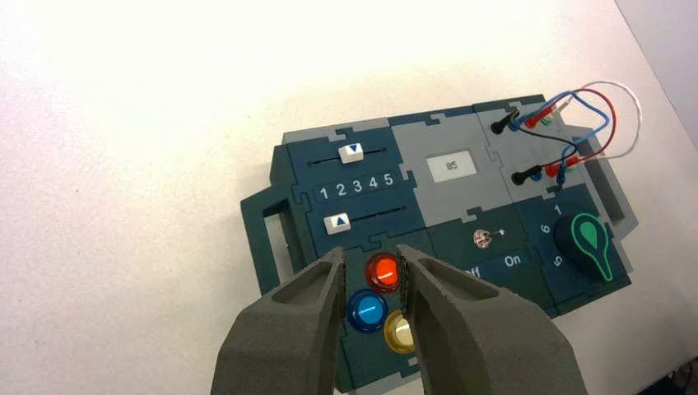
- camera-to-spot at pixel (198, 162) distance: 36.9 centimetres
- lens-to-spot at pixel (460, 178) distance: 34.3 centimetres
- the bottom slider near (337, 222) ↔ the spot at pixel (139, 148) distance: 22.5 centimetres
- the spot at pixel (570, 167) or the red button near (383, 270) in front: the red button near (383, 270)
